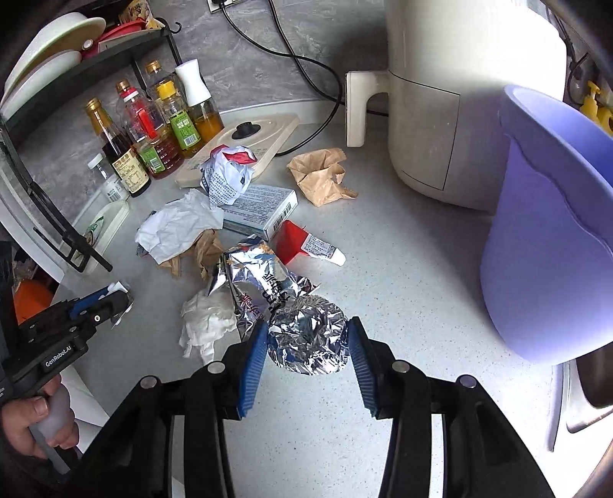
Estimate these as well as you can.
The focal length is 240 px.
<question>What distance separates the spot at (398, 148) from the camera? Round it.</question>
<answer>9 inches</answer>
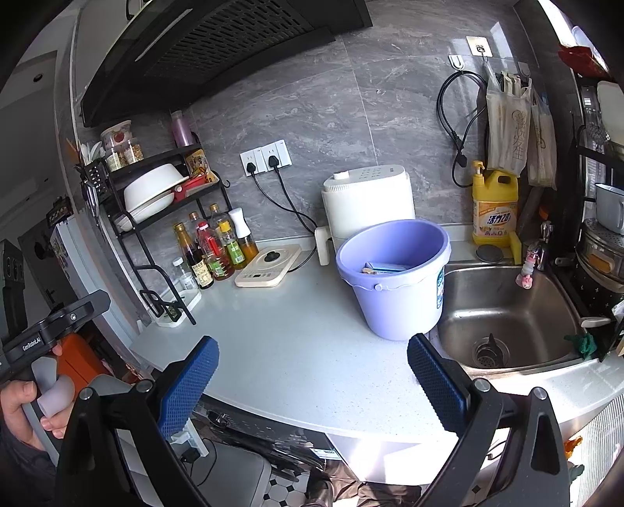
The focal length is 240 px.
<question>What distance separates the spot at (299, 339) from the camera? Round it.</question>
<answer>19 inches</answer>
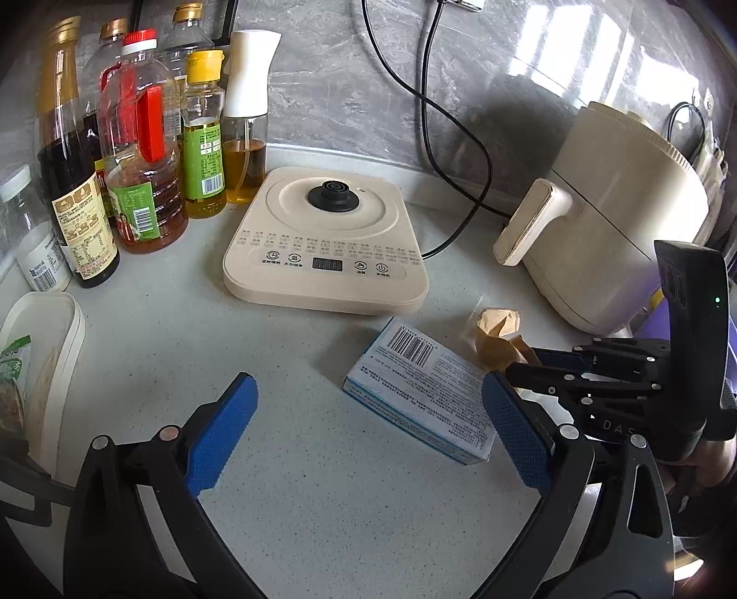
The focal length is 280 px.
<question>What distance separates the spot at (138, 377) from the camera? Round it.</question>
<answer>6 inches</answer>
